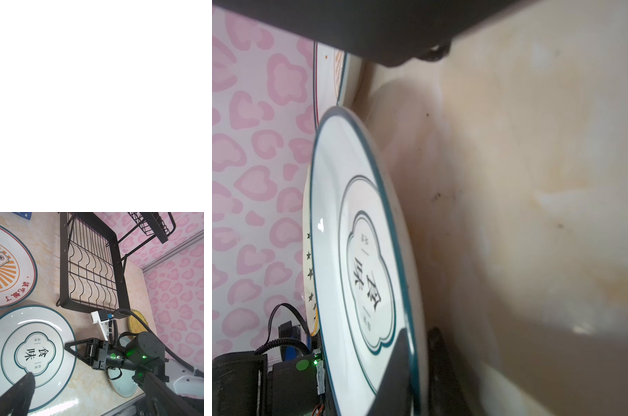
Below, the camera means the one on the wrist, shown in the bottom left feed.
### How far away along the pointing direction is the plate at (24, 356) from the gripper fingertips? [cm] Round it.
The plate at (24, 356): 12 cm.

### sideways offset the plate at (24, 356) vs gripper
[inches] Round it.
My estimate is 5 in to the left.

